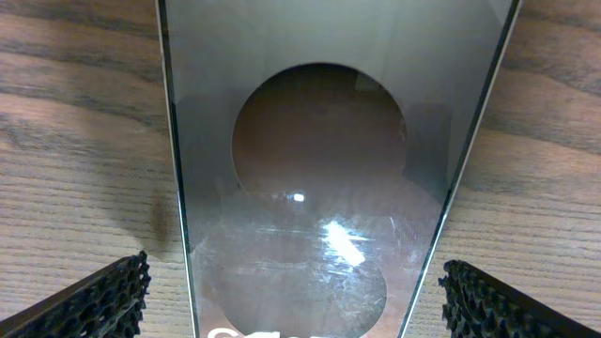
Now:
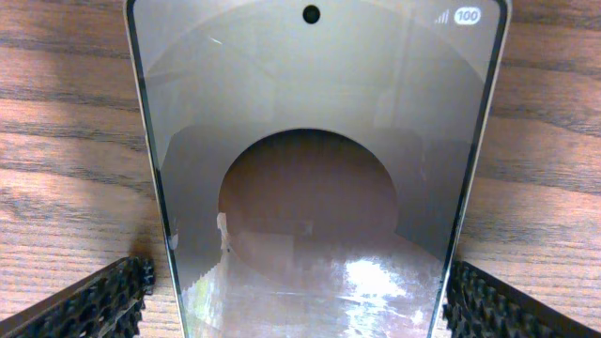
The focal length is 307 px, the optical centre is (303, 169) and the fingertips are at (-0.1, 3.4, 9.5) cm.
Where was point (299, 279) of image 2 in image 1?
[306, 216]
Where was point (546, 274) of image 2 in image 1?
[528, 224]
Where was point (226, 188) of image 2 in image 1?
[240, 123]
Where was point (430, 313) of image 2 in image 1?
[425, 253]
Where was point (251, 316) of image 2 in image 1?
[255, 254]
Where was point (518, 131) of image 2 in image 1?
[523, 85]
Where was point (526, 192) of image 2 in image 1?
[521, 145]
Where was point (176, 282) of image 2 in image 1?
[183, 220]
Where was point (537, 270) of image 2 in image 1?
[521, 221]
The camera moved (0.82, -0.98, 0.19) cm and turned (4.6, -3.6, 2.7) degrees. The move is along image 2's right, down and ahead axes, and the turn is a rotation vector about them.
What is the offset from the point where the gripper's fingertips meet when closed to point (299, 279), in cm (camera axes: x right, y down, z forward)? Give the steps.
Match in image 1: (306, 216)
Lens distortion: small
With the camera's turn undone = (306, 216) rotated by (-4.6, 3.6, -2.7) degrees = (328, 241)
Disparity in y = 241 - 279 = -38 px
Pixels from centre = 241 - 169 = 72 px
Depth = (focal length * move down - pixels from centre * move ahead) / disparity = (307 * (-0.98) - 72 * 0.19) / (-38) = (-300.86 - 13.68) / (-38) = -314.54 / (-38) = 8.3 cm
Right of the camera = (x - centre x) * depth / focal length = (299 - 303) * 8.3 / 307 = -0.1 cm
Down from the camera = (y - centre y) * depth / focal length = (279 - 169) * 8.3 / 307 = 3.0 cm
Offset = (right, down, depth) - fingertips = (-0.1, 3.0, 8.3) - (-0.1, 3.4, 9.5) = (0.0, -0.4, -1.2) cm
Between the fingers? yes
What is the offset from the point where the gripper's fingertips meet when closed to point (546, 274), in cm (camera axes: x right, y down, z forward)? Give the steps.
Match in image 1: (528, 224)
Lens distortion: small, but the parallax is too slight for a reliable depth
Estimated depth: about 9.4 cm
Right of the camera = (x - centre x) * depth / focal length = (546 - 303) * 9.4 / 307 = 7.4 cm
Down from the camera = (y - centre y) * depth / focal length = (274 - 169) * 9.4 / 307 = 3.2 cm
Offset = (right, down, depth) - fingertips = (7.4, 3.2, 9.4) - (-0.1, 3.4, 9.5) = (7.5, -0.2, -0.1) cm
Between the fingers? no
